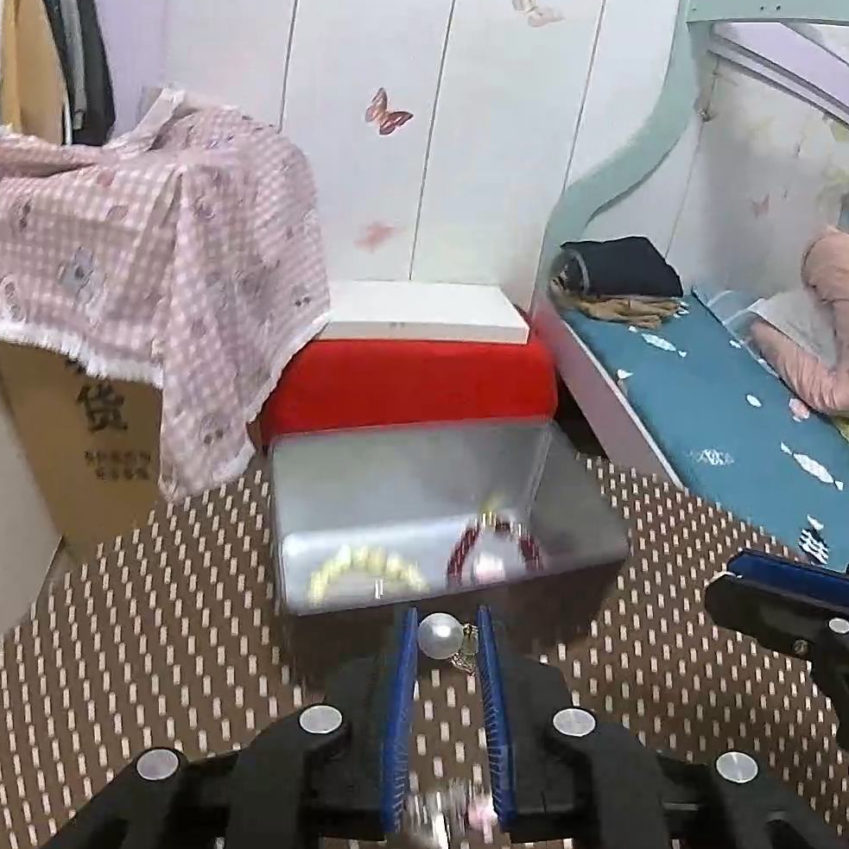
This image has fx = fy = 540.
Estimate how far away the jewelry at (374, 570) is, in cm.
27.3
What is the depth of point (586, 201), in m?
1.359
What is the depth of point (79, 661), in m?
0.203
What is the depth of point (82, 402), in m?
0.778
